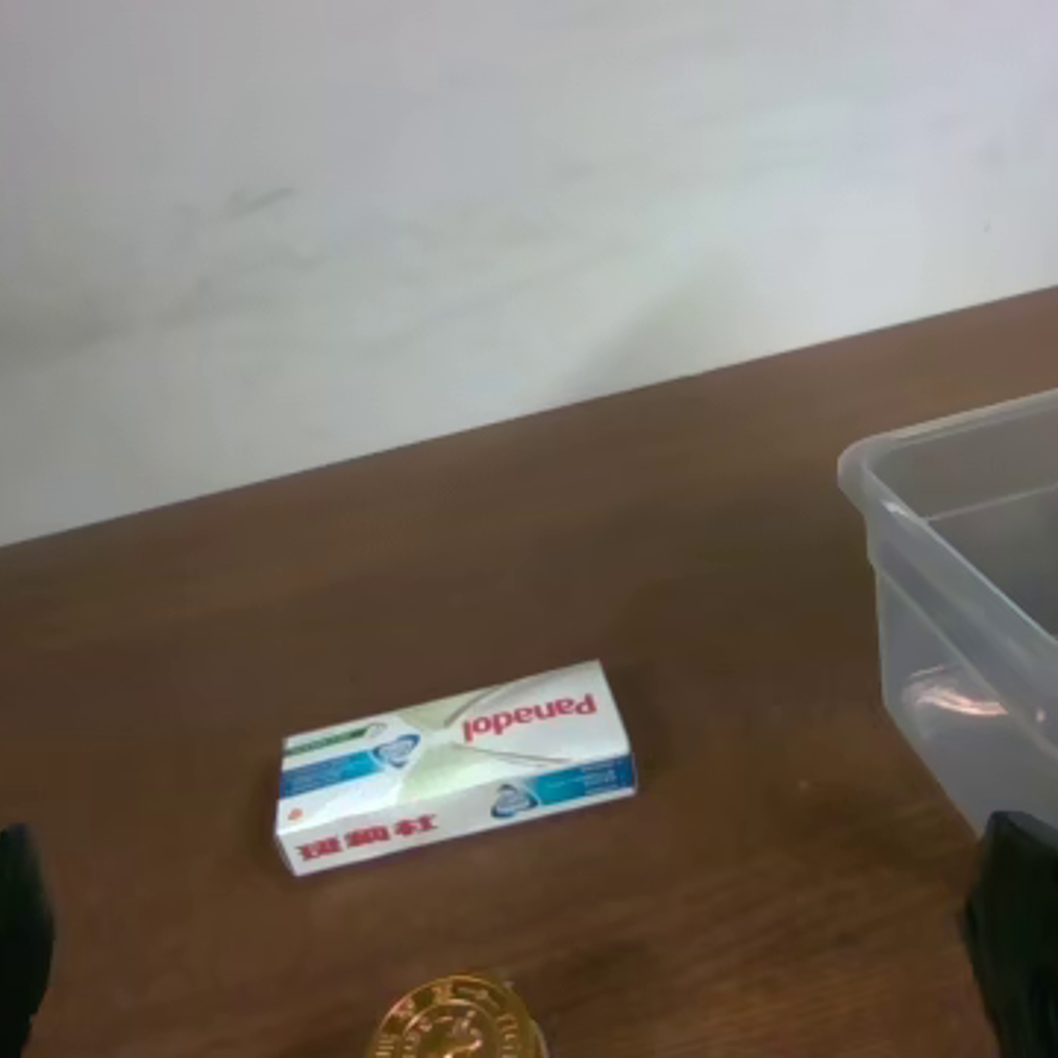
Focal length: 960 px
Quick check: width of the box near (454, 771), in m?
0.050 m
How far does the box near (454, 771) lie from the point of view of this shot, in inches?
12.8 in
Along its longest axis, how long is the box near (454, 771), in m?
0.121 m
